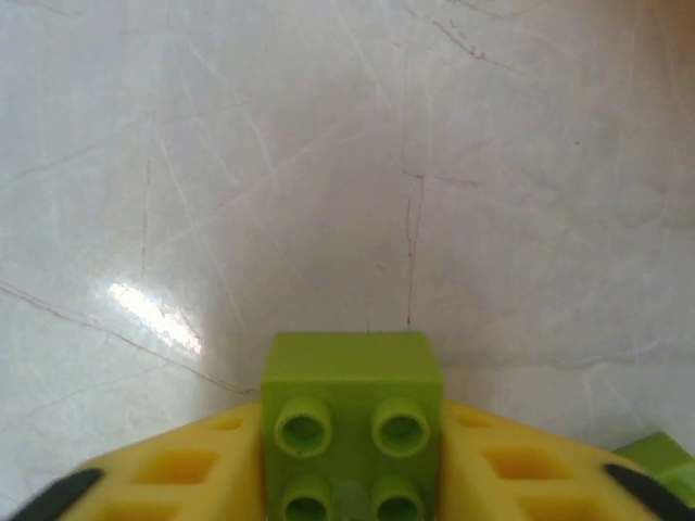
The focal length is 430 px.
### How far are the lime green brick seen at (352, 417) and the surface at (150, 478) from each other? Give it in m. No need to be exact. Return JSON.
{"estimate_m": 0.03}

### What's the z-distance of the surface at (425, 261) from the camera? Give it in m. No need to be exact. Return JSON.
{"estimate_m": 0.09}

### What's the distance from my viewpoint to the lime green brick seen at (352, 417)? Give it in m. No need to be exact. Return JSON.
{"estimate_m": 0.07}

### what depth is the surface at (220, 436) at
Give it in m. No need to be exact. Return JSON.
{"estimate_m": 0.07}

